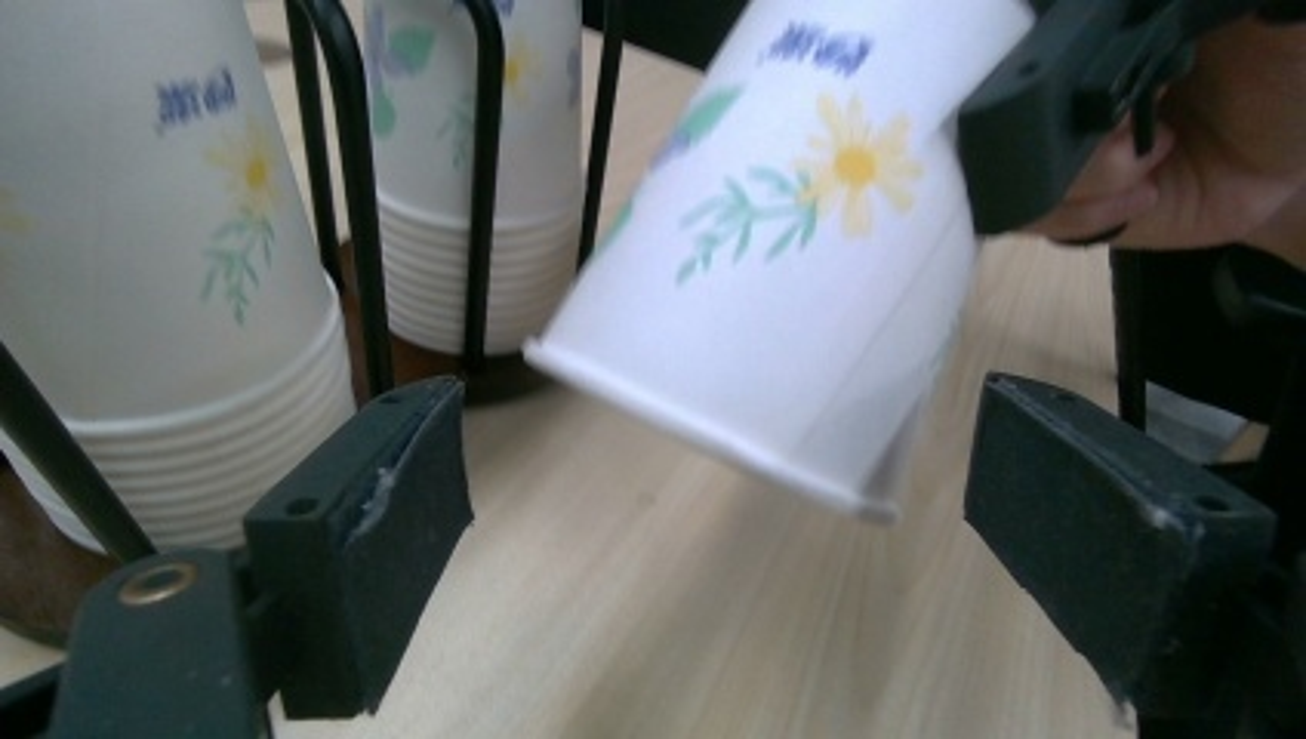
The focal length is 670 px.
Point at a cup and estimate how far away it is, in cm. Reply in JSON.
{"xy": [756, 321], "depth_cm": 9.0}
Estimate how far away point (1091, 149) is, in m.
0.105
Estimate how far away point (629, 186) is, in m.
0.368
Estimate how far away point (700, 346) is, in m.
0.090
